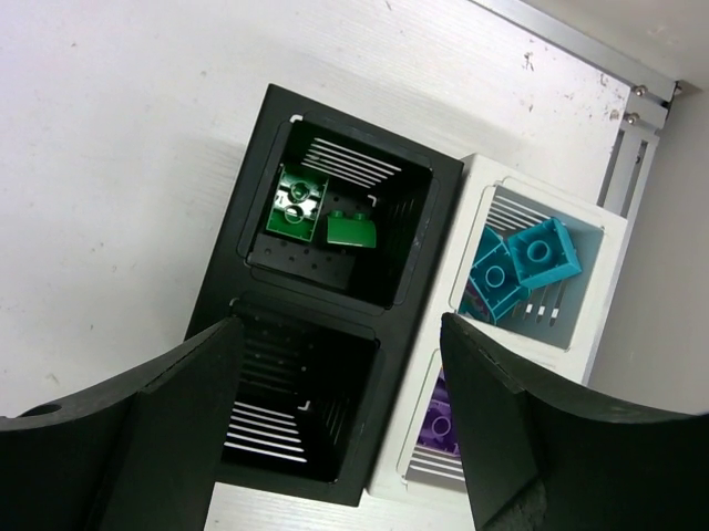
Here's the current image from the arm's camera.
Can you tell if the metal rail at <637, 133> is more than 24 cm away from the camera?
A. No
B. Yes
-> B. Yes
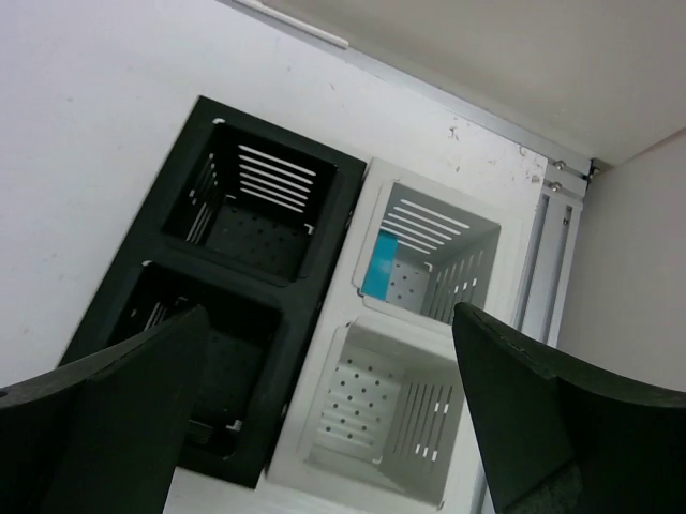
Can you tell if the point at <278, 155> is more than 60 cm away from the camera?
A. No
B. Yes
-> A. No
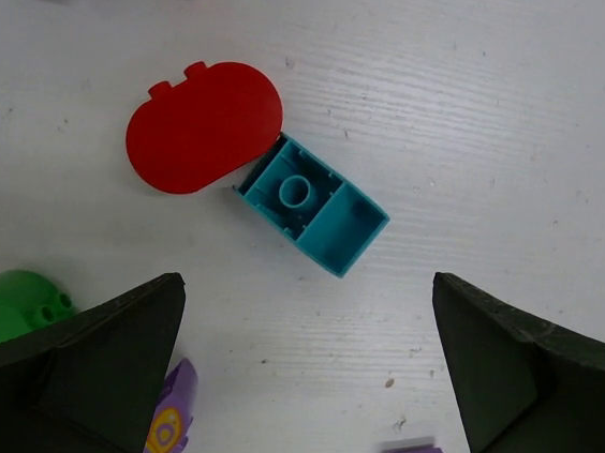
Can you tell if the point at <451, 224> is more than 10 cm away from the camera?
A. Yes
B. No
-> A. Yes
